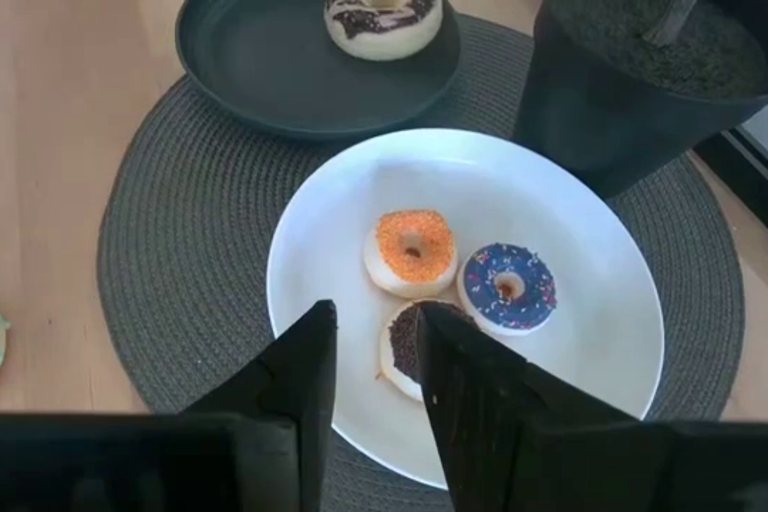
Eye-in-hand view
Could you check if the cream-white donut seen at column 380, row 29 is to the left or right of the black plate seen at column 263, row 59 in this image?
right
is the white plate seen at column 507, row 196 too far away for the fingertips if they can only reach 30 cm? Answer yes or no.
No.
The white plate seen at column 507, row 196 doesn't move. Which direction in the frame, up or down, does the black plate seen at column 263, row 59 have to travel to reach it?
down
